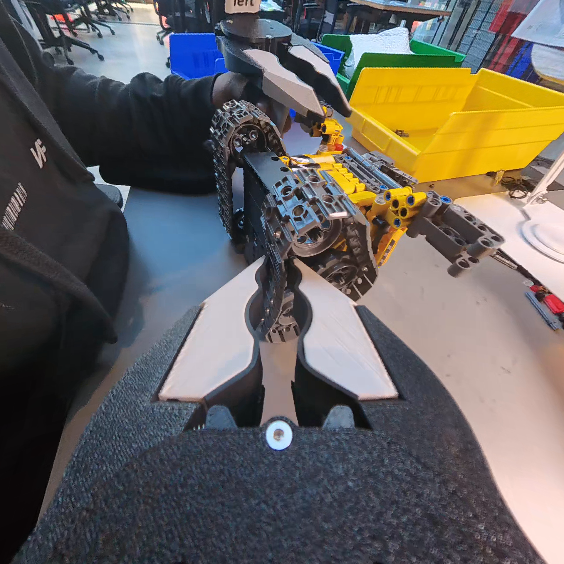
Weighing the point at (511, 11) against the point at (432, 23) for camera distance, the nearer is the point at (511, 11).
Of the pair the point at (314, 195) and the point at (408, 271), the one farther out is the point at (408, 271).
The range from the camera to the point at (550, 51) is 0.245 metres.
The point at (124, 63) lies at roughly 3.087 metres from the camera.
Looking through the camera, the point at (534, 36) is about 0.255 metres away.
The point at (550, 51) lies at a distance from the point at (124, 63) of about 4.511 metres.
The point at (432, 23) lies at a distance from the point at (511, 11) of about 1.368 metres.
